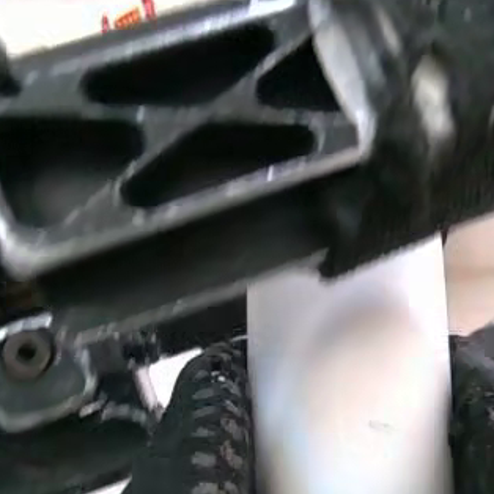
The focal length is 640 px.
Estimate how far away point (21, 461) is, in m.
0.091
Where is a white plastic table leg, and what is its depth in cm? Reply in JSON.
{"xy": [351, 379], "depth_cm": 7.2}
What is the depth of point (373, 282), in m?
0.075
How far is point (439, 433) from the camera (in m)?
0.074
